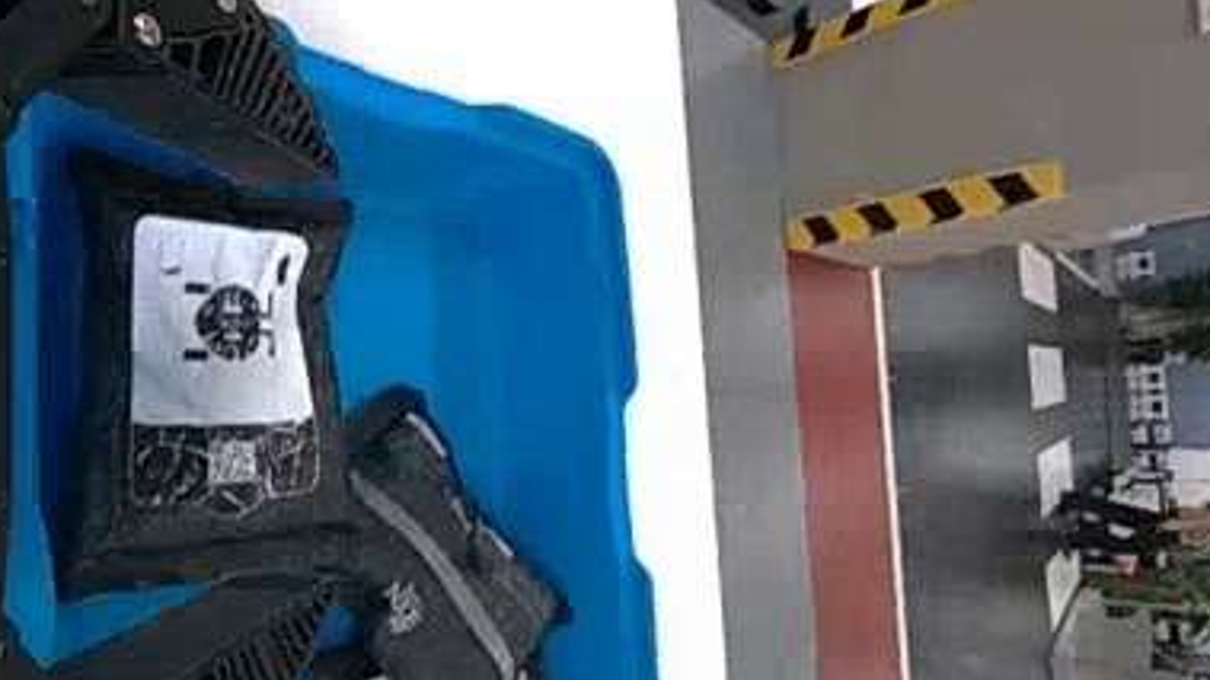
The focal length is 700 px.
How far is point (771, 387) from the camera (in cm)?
222.5
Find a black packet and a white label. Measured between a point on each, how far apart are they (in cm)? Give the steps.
Black packet: at (212, 496), depth ≈ 22.1 cm
White label: at (215, 340), depth ≈ 22.4 cm
Difference across the image ≈ 5.0 cm
Depth difference = 22.4 − 22.1 = 0.3 cm
Total distance = √(difference across the image² + depth difference²) = √(5.0² + 0.3²) = 5.0 cm
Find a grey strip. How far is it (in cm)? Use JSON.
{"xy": [391, 512], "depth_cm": 26.6}
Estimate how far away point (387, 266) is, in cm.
32.2
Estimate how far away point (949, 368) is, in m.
3.970
